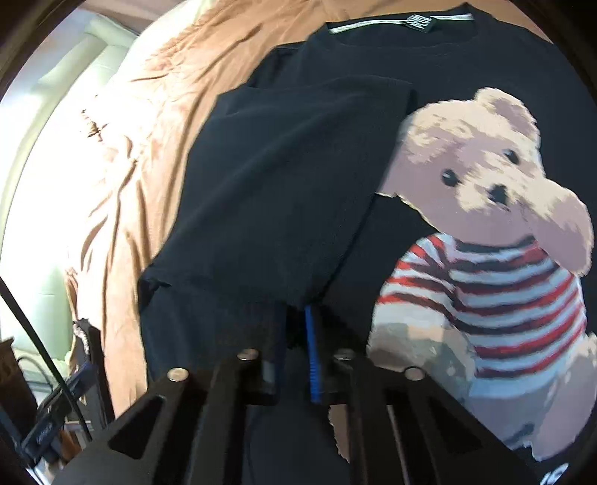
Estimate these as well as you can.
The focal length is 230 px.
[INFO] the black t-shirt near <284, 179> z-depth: 15.6 cm
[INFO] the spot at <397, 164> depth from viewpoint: 12.7 cm
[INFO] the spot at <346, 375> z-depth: 7.4 cm
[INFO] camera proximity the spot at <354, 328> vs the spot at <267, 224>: the spot at <354, 328>
